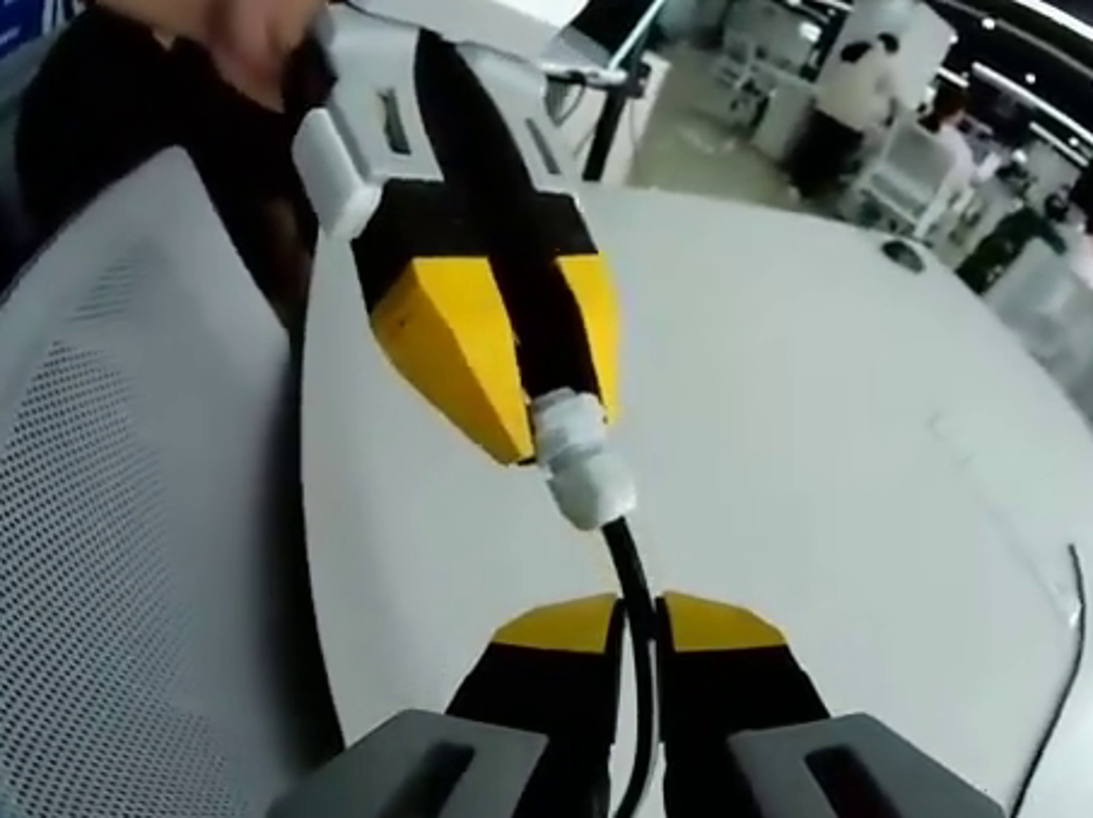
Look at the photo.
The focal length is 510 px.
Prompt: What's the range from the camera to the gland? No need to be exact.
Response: 11 centimetres

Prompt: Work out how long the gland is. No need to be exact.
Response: 3 centimetres

